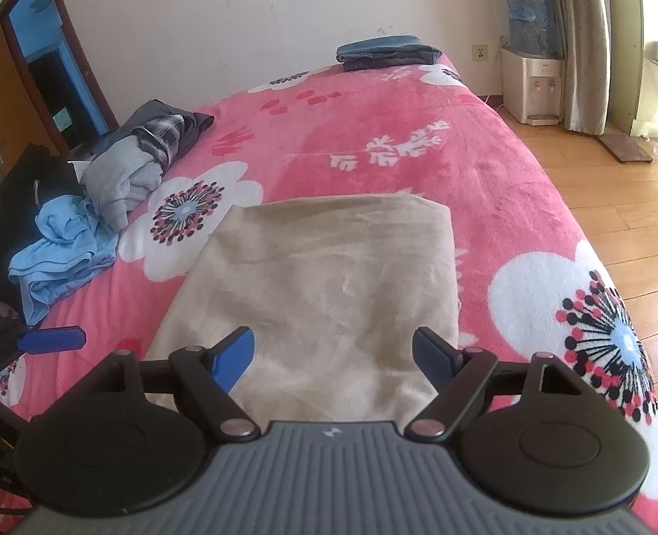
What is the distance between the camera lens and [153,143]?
517 mm

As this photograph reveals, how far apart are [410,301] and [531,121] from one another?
1533mm

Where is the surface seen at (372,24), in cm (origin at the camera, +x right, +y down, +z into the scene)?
(22.0, -122.5, 125.2)

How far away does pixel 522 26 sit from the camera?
868 mm

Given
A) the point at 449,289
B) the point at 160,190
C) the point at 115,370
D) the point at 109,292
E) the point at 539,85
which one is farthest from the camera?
the point at 539,85

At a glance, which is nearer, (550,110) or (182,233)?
(182,233)

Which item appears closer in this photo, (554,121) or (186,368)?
(186,368)

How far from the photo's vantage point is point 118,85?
5.196 feet

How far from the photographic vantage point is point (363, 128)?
1.574 ft

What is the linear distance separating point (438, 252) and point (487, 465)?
0.226m

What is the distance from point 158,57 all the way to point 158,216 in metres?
1.736

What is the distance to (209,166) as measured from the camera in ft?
1.788

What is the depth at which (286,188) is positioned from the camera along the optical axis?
0.422 metres

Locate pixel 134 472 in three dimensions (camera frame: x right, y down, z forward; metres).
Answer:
(-0.034, 0.036, 0.040)

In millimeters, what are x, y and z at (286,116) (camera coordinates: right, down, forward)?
(-88, -312, 603)

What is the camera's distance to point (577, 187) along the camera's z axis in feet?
2.990

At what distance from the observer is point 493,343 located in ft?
0.691

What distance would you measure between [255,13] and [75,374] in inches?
69.29

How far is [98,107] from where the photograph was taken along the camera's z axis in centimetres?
173.1

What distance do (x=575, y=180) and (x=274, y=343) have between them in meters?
1.285

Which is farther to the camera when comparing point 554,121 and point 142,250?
point 554,121

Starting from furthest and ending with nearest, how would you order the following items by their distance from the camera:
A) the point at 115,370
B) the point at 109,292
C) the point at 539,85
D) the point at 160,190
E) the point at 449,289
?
the point at 539,85
the point at 160,190
the point at 109,292
the point at 449,289
the point at 115,370

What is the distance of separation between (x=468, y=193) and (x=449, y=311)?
0.166 meters
